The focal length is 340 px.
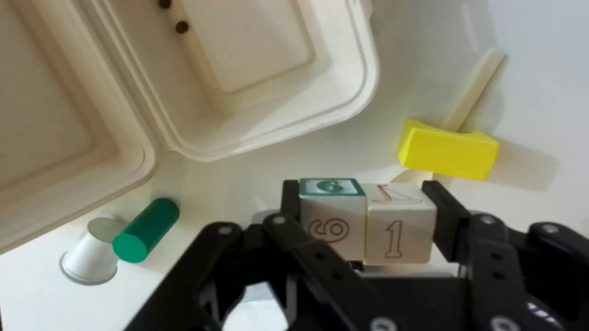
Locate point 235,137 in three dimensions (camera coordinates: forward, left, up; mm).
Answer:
(241, 44, 21)

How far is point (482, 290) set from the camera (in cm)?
8.0

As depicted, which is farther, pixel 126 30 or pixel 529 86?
pixel 529 86

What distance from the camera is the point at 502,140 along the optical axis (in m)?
0.257

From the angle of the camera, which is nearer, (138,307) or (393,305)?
(393,305)

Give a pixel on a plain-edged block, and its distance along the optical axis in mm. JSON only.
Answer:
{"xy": [401, 230], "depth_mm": 143}

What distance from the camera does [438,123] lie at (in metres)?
0.258

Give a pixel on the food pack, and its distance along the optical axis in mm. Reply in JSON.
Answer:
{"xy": [275, 134], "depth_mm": 227}

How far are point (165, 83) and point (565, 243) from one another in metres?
0.239

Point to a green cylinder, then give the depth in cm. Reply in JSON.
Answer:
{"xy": [147, 230], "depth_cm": 27.5}

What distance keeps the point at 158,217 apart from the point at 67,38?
14.9cm

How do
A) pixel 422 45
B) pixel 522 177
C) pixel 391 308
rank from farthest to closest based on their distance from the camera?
pixel 522 177, pixel 422 45, pixel 391 308

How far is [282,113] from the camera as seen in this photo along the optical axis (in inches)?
9.40

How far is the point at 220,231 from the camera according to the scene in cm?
11.4

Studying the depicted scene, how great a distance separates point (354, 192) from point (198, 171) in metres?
0.189

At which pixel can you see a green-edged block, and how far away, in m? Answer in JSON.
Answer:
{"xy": [332, 225], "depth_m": 0.144}

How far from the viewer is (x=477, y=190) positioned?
0.896 feet

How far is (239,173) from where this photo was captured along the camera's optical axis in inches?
11.58

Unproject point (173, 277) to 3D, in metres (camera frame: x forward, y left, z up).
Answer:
(0.092, 0.034, -0.030)

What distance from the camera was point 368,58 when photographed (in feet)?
0.677

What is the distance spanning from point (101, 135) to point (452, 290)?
0.261 meters
